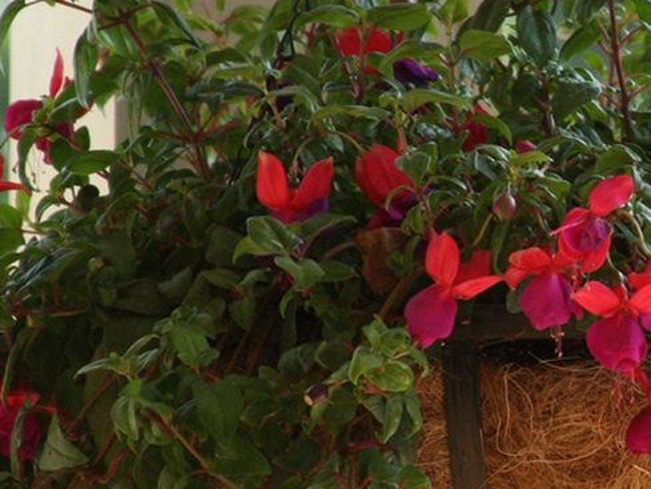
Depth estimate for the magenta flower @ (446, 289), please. 131.1 cm.
